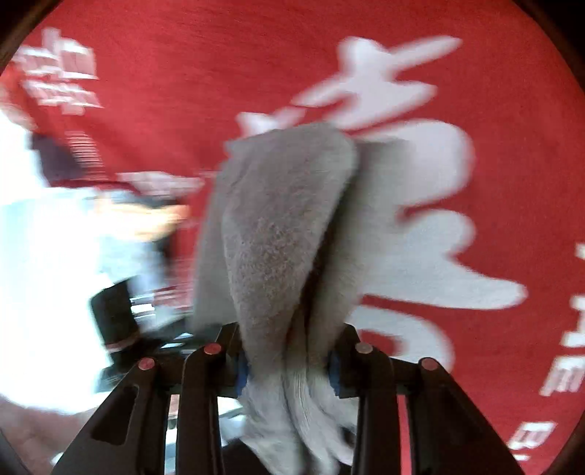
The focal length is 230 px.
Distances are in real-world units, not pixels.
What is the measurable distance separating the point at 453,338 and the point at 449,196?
0.320 feet

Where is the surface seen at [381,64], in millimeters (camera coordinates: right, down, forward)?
(77, -153, 129)

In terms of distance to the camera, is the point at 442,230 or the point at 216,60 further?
the point at 216,60

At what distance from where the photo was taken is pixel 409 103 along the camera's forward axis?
0.417 ft

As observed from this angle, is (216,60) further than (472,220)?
Yes

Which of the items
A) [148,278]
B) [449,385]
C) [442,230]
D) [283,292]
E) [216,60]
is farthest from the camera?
[148,278]

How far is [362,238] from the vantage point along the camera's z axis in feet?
0.33

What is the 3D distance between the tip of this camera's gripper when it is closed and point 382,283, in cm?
8.1

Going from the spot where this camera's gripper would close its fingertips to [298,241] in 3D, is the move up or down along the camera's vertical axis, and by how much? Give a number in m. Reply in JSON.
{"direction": "up", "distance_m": 0.039}

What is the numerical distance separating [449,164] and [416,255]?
68 millimetres

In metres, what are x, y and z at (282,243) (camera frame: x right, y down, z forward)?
(-0.003, -0.002, 0.095)

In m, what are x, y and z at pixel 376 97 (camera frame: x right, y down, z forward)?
(0.074, -0.127, 0.149)

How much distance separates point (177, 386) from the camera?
6.5 cm

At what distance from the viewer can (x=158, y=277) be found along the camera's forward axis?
934 millimetres

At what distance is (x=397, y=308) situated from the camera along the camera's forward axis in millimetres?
154

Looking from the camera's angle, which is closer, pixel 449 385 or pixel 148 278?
pixel 449 385

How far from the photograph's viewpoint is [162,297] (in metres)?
1.01

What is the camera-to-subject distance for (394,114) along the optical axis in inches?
5.50

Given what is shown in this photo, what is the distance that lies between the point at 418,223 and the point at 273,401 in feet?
0.47

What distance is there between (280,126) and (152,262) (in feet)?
2.99

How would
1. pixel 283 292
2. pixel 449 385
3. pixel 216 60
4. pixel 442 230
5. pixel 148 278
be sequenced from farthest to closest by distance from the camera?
pixel 148 278 → pixel 216 60 → pixel 442 230 → pixel 283 292 → pixel 449 385

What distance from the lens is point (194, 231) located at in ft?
2.17

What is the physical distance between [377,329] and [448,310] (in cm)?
6.4

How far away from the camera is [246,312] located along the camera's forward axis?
96mm

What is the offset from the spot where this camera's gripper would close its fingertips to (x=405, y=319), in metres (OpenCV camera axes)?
(0.087, 0.017, 0.019)

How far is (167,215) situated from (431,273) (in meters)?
0.94

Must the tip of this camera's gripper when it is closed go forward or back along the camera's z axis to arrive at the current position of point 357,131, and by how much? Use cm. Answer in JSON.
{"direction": "forward", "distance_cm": 4.3}
